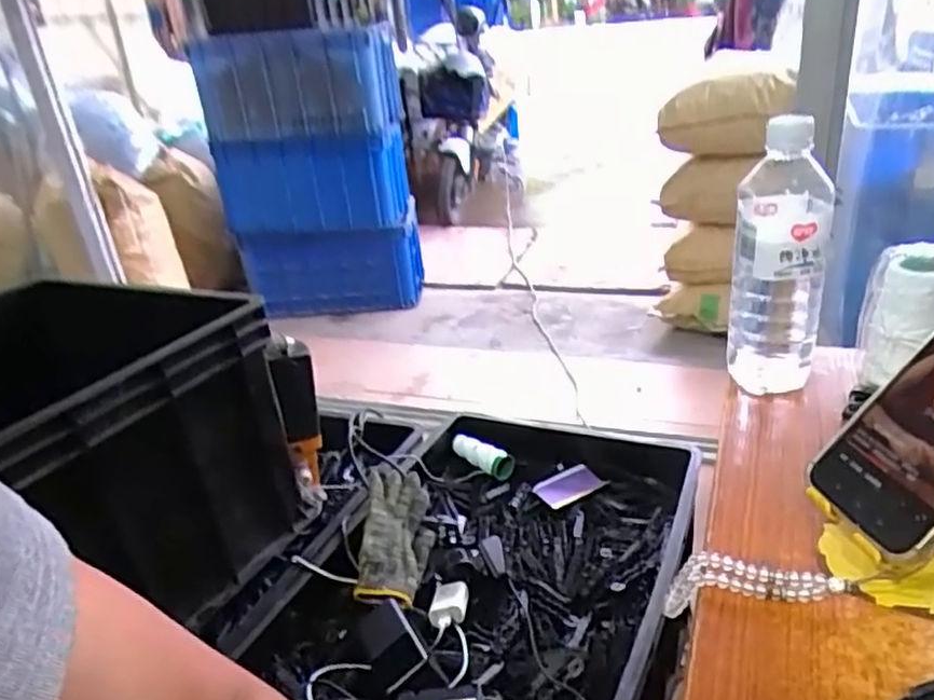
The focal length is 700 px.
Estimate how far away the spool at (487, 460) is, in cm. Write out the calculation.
Edge pixels: (452, 439), (513, 472)
Physical span ≈ 10.8 cm
Apparent span = sqrt((513 - 452)^2 + (472 - 439)^2) = 69 px
Depth = focal length * physical span / apparent span = 700 * 10.8 / 69 = 109.6 cm
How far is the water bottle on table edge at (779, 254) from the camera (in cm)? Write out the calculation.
Edge pixels: (792, 114), (771, 394)
Physical span ≈ 22.0 cm
Apparent span = sqrt((792 - 771)^2 + (394 - 114)^2) = 281 px
Depth = focal length * physical span / apparent span = 700 * 22.0 / 281 = 54.8 cm
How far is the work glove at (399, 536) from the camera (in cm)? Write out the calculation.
Edge pixels: (407, 471), (390, 598)
Physical span ≈ 16.4 cm
Apparent span = sqrt((407 - 390)^2 + (598 - 471)^2) = 128 px
Depth = focal length * physical span / apparent span = 700 * 16.4 / 128 = 89.7 cm
